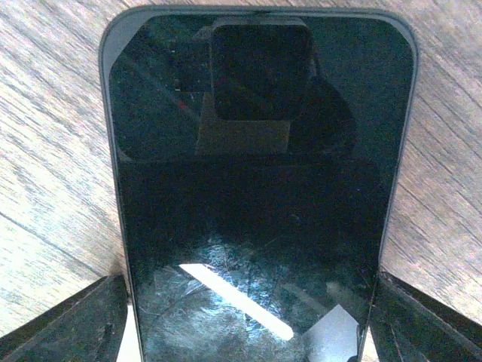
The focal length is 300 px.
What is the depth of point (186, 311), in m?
0.090
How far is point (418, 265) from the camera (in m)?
0.093
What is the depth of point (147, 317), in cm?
9.1
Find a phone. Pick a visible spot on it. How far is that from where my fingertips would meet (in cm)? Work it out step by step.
Where the fingertips would meet: pixel (245, 291), depth ≈ 9.5 cm
Phone: pixel (257, 120), depth ≈ 7.3 cm
Ahead = object depth - fingertip depth = 7.3 - 9.5 = -2.2 cm
Right of the fingertips ≈ 0.3 cm
Down from the fingertips ≈ -5.0 cm
Straight-line distance = √(ahead² + right² + down²) = √((-2.2)² + 0.3² + (-5.0)²) = 5.5 cm
